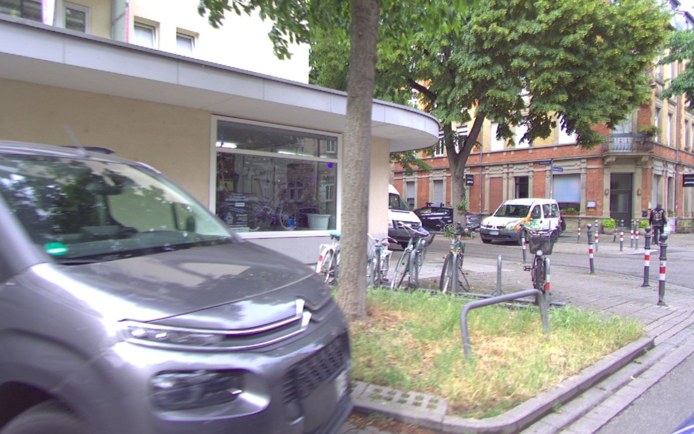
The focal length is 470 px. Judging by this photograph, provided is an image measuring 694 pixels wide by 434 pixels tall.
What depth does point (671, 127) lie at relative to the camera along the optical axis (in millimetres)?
30441

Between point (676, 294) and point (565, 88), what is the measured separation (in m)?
11.8

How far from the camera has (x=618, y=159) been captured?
92.4 feet

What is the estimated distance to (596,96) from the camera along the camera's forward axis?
17.8 metres

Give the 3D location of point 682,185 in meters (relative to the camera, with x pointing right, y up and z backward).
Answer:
(20.86, 1.93, -32.07)

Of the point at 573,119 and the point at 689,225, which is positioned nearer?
the point at 573,119

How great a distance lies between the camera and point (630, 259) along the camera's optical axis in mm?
13932

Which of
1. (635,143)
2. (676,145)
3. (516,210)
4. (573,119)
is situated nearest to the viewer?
(573,119)

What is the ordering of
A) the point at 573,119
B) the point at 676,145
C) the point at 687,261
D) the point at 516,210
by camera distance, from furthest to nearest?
the point at 676,145 → the point at 516,210 → the point at 573,119 → the point at 687,261

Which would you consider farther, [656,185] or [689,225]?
[689,225]

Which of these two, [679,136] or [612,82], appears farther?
[679,136]

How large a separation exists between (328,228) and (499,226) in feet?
31.4

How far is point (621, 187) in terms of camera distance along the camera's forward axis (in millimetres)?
28534

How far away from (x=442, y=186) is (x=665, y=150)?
1385 cm

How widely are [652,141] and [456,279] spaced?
24686mm

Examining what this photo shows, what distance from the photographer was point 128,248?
7.72 feet

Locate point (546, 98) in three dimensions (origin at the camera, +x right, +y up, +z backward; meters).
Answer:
(7.54, 4.36, -18.90)

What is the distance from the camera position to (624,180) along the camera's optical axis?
29961mm

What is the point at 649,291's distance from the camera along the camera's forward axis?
28.0ft

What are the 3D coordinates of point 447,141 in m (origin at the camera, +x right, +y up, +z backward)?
(4.29, 3.18, -21.13)

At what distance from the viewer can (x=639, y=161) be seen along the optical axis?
28.0 m

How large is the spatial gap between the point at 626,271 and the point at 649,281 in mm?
1643

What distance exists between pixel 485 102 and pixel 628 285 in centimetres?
967
